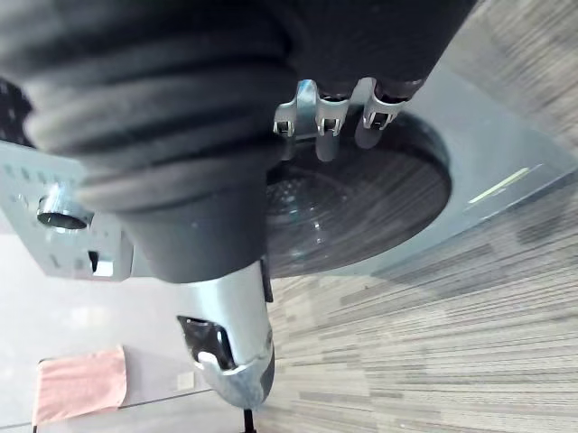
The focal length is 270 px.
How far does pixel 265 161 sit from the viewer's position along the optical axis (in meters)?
0.065

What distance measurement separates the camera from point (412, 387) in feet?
2.302

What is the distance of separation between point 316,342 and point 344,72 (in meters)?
1.113

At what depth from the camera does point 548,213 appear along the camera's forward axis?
481mm

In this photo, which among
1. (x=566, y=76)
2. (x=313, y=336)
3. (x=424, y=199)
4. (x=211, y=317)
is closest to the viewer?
(x=211, y=317)

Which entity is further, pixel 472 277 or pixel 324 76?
pixel 472 277

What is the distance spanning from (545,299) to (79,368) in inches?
68.56

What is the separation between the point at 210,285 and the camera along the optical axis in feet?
0.264

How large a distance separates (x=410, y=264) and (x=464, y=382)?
11.13 inches

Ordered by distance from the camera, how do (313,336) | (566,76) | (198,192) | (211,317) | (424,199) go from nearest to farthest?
(198,192)
(211,317)
(424,199)
(566,76)
(313,336)

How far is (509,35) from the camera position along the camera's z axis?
0.525m

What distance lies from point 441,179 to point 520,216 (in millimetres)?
363

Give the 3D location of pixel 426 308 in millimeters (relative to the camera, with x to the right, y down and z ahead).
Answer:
(364, 205, 683)

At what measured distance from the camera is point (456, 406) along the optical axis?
60.2 cm

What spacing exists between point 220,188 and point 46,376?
67.46 inches

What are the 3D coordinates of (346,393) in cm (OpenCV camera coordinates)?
(21.4, 55.4, 89.9)

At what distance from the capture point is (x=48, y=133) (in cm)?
5.3

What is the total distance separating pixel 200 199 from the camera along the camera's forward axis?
6.3 cm

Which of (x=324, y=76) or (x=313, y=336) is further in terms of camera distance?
(x=313, y=336)

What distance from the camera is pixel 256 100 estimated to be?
54 millimetres

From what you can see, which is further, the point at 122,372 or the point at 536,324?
the point at 122,372

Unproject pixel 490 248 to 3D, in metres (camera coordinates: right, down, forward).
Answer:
(0.434, 0.046, 0.563)
